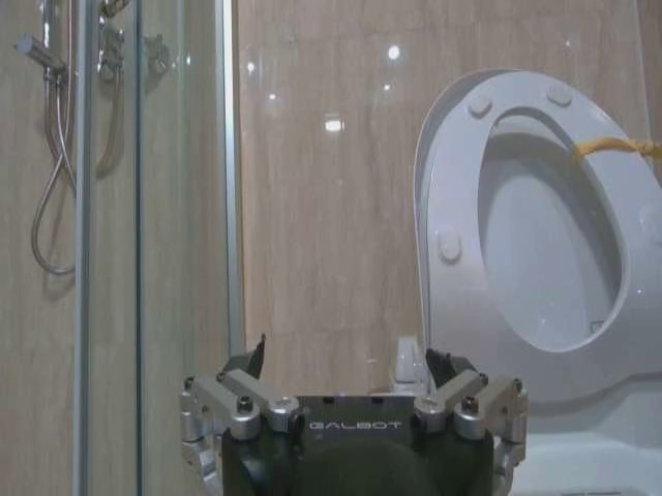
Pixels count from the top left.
If you measured from the camera, would point (159, 271) or point (28, 347) be closer?
Answer:
point (159, 271)
Estimate depth: point (438, 304).
Answer:
49.9 cm
How far does the camera sit from point (157, 475)?
Answer:
49.4 cm
From the camera's point of view, which is nearer: point (22, 384) or point (462, 347)?
Answer:
point (462, 347)
Estimate the camera's range to point (528, 296).
Answer:
54.3 cm
How long would a straight line from point (159, 271) to point (528, 296) be?
Answer:
59.6 cm
